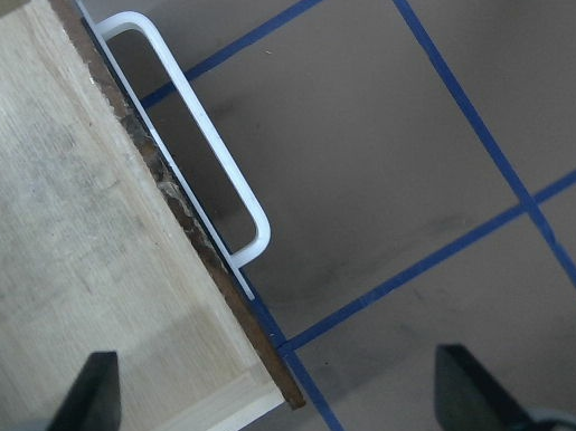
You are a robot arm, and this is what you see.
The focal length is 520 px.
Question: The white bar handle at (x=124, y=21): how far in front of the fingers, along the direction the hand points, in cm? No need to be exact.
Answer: about 15 cm

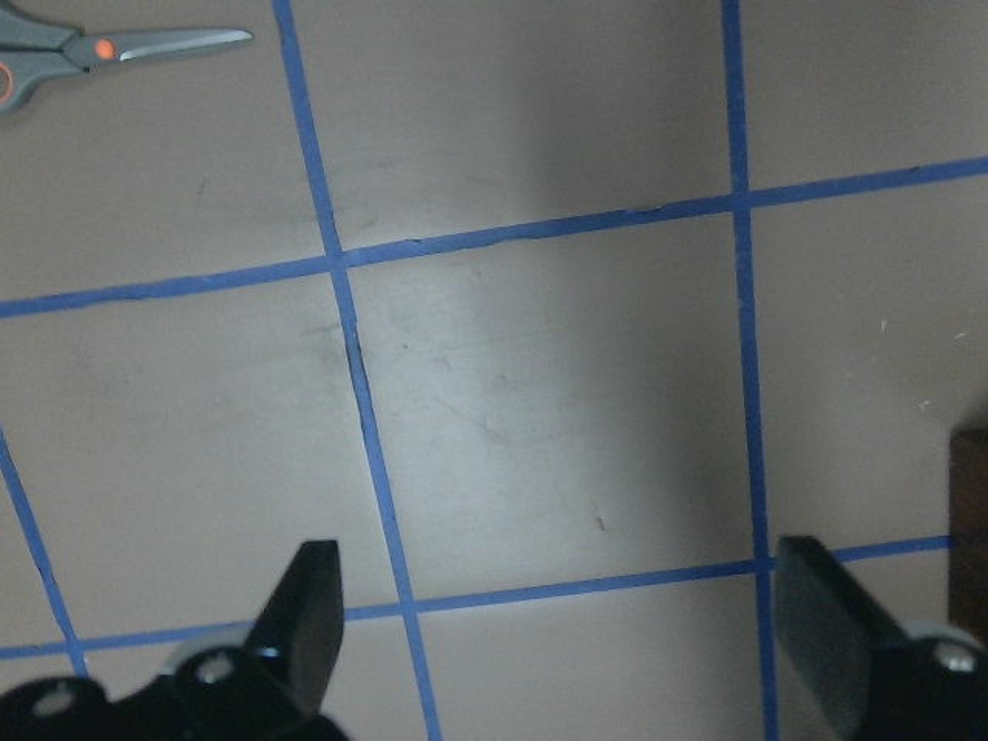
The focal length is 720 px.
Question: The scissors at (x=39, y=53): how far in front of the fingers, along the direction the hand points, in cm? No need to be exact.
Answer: about 26 cm

